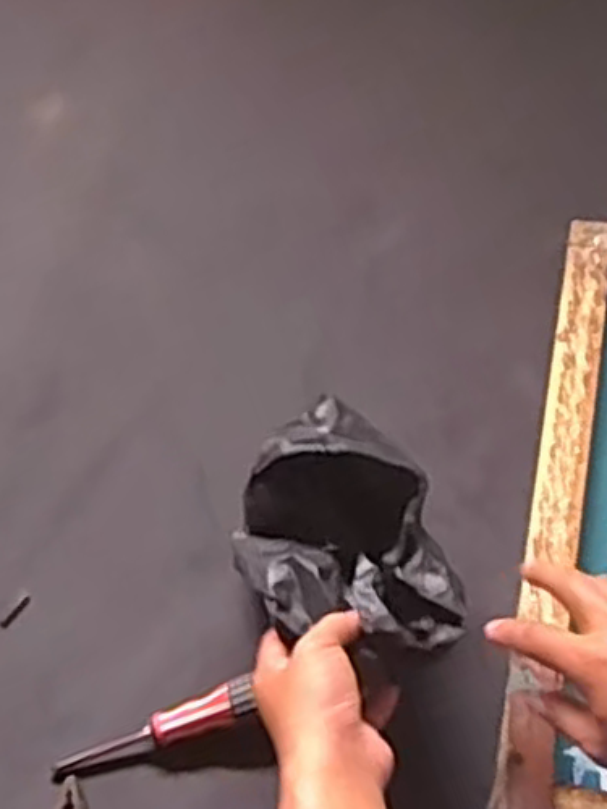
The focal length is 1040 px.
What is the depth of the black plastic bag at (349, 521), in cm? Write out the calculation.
Edges: (325, 395), (325, 615)
True size ≈ 14.4 cm
Size in the image = 615 - 395 = 220 px
Distance = focal length × true size / size in the image = 1040 × 14.4 / 220 = 68.1 cm
